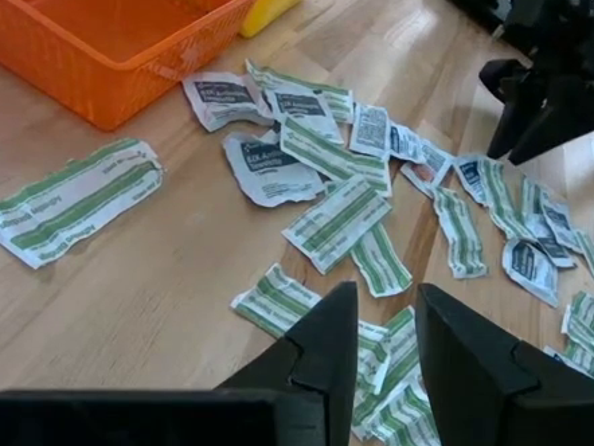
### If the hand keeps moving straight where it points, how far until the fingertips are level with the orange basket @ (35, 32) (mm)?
104 mm

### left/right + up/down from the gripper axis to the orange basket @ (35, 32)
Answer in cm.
14.3 cm left, 7.3 cm up

